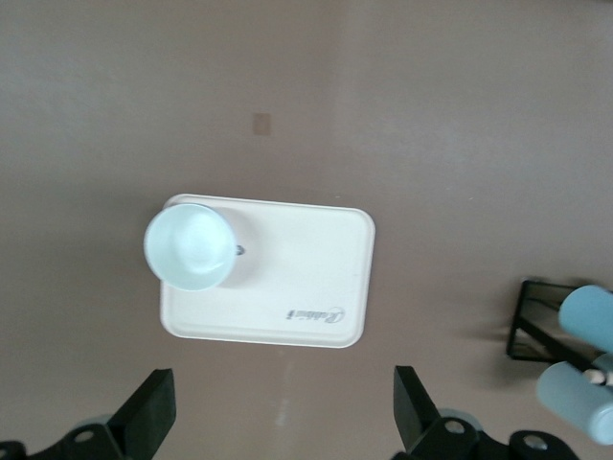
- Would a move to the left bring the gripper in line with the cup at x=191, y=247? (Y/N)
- Y
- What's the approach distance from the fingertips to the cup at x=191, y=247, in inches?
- Roughly 14.5 inches ahead of the tips.
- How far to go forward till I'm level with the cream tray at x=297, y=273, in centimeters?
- 39.4 centimeters from the fingertips.
